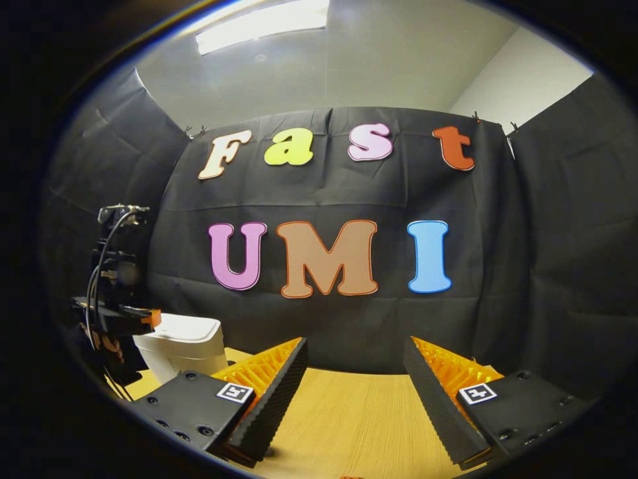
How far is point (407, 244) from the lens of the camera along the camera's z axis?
71.6cm

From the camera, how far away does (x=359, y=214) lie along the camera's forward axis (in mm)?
774

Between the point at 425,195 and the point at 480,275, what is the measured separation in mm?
393

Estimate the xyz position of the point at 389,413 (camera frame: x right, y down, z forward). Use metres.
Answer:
(0.161, 0.511, 0.371)

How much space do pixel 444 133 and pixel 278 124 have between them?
792 mm

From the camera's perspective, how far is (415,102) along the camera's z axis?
62.58 inches

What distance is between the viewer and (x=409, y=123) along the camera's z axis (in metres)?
0.81

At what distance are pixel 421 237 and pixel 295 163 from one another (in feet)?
1.99

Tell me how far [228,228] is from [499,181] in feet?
3.73

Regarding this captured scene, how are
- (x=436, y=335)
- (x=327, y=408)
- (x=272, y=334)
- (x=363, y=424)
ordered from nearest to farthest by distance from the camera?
(x=363, y=424) → (x=327, y=408) → (x=436, y=335) → (x=272, y=334)

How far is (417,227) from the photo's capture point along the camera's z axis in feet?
2.36

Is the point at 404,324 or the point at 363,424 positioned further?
the point at 404,324

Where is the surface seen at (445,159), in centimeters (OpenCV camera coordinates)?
(49.3, -38.4, 72.9)

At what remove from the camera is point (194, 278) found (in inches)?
34.11

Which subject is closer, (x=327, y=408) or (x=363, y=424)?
(x=363, y=424)

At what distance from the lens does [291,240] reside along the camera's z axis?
32.27 inches

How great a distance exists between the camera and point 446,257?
672 mm
